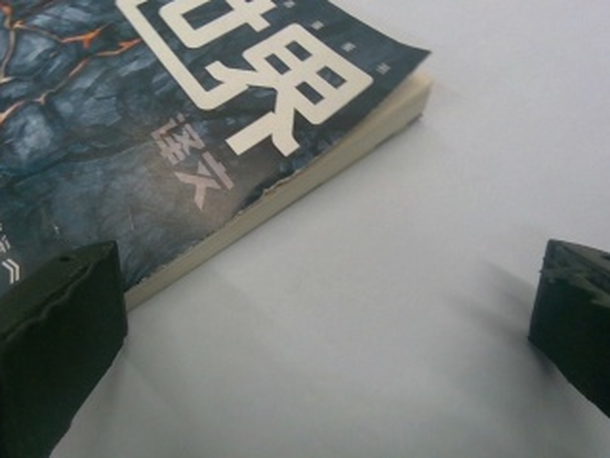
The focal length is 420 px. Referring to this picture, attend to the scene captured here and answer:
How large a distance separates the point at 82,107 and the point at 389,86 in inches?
3.83

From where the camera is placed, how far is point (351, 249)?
11.8cm

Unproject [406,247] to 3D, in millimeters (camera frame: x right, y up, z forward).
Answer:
(29, -5, 118)

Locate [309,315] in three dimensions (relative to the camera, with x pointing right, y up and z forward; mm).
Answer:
(1, -23, 111)

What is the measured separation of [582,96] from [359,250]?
0.297 ft

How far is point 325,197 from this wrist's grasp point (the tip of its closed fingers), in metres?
0.021

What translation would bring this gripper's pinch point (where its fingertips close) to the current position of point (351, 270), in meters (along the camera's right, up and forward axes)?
(0.008, -0.003, 0.003)

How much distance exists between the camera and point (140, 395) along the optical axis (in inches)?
4.01

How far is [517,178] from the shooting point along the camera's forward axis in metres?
0.124

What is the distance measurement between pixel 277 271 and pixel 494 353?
0.060 metres

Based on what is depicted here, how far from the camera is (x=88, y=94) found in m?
0.132

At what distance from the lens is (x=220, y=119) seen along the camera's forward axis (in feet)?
0.411

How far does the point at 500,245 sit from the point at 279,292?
0.206 ft

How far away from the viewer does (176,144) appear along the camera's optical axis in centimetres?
12.2

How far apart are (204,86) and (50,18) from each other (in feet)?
0.234

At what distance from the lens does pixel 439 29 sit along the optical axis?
149 millimetres

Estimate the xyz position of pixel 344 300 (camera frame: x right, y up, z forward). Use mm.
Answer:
(10, -19, 112)

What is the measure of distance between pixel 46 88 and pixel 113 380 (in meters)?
0.098

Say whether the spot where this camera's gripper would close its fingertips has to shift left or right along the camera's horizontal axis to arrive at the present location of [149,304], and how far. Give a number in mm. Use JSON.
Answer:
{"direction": "left", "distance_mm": 47}

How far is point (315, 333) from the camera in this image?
109 millimetres

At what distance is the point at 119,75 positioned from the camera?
0.135m

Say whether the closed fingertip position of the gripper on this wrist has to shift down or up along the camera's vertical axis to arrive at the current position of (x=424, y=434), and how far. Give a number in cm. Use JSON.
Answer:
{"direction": "down", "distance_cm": 4.1}
